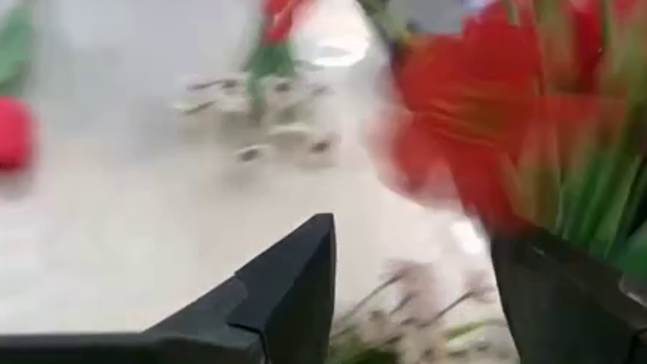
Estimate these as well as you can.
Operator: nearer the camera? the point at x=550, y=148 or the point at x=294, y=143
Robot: the point at x=550, y=148
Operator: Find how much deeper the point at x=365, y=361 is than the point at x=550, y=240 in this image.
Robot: 18 centimetres
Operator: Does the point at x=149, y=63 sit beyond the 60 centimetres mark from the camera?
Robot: no
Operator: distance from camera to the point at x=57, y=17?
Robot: 41 centimetres
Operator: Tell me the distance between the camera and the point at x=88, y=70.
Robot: 38 centimetres
